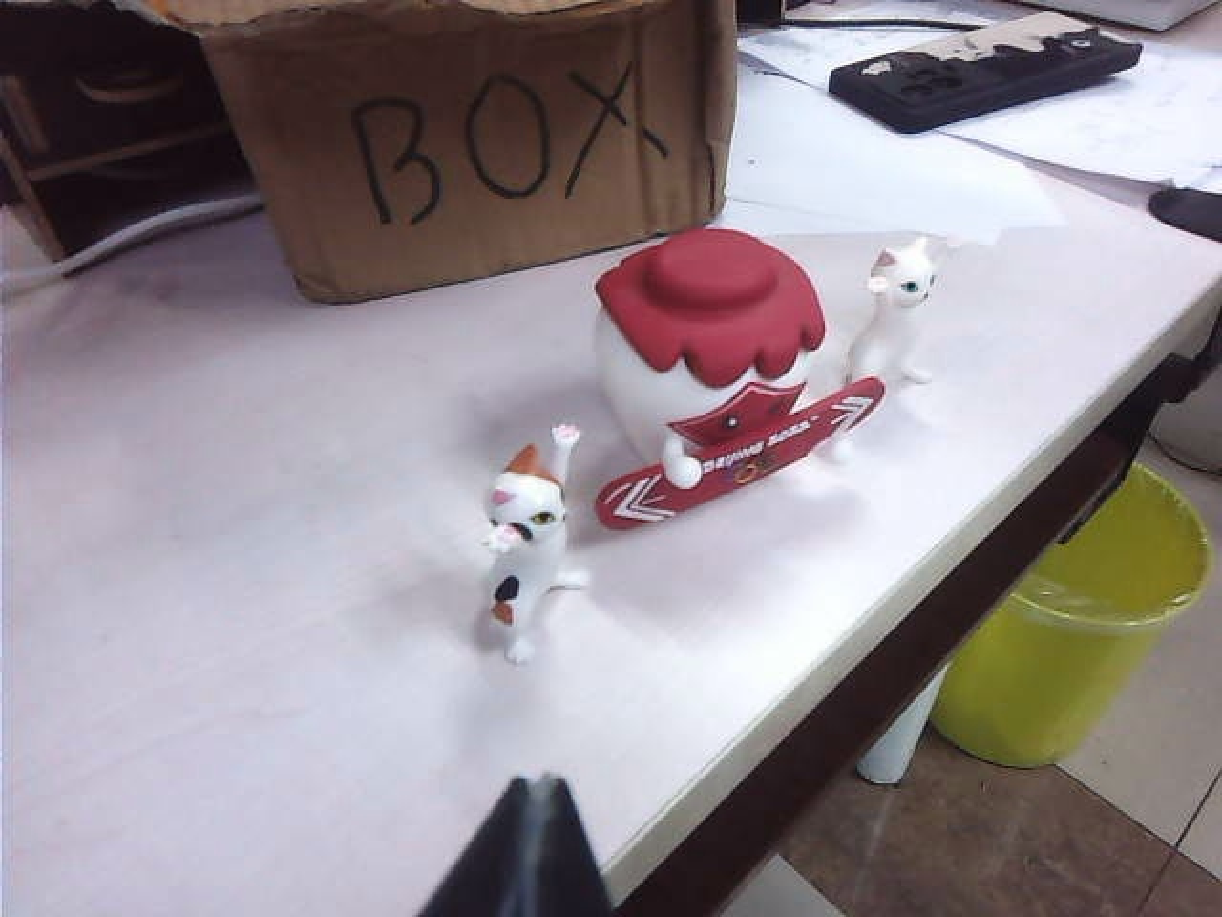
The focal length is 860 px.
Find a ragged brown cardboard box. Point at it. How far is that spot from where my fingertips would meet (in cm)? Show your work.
Where the fingertips would meet: pixel (542, 808), depth ≈ 9.5 cm
Ragged brown cardboard box: pixel (434, 142), depth ≈ 32.9 cm
Forward = object depth − fingertip depth = 32.9 − 9.5 = 23.4 cm
Right of the fingertips ≈ -6.4 cm
Down from the fingertips ≈ -15.8 cm
Straight-line distance = √(forward² + right² + down²) = √(23.4² + (-6.4)² + (-15.8)²) = 29.0 cm
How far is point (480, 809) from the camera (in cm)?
19.9
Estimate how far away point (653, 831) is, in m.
0.197
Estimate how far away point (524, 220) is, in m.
0.361
